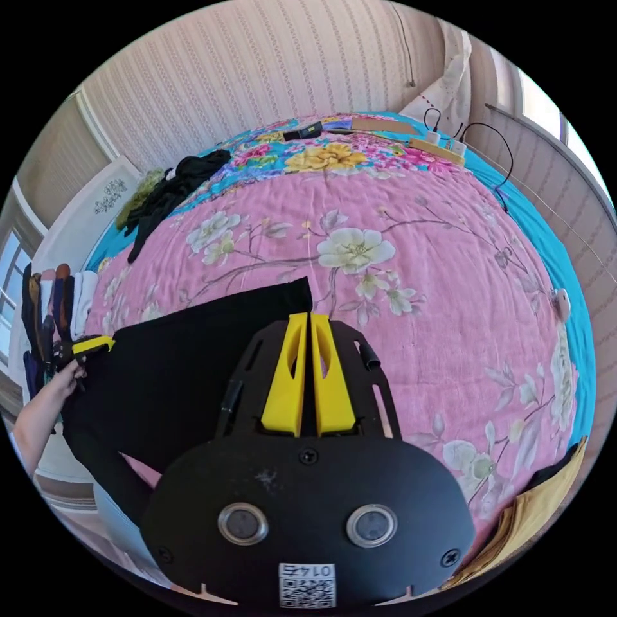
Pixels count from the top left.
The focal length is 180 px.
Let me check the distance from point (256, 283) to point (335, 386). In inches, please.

6.9 in.

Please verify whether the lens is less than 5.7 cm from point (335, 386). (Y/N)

N.

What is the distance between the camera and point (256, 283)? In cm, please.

21.4 cm.

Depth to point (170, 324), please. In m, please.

0.223 m.

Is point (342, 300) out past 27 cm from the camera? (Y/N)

N.

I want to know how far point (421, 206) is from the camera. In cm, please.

22.6 cm.

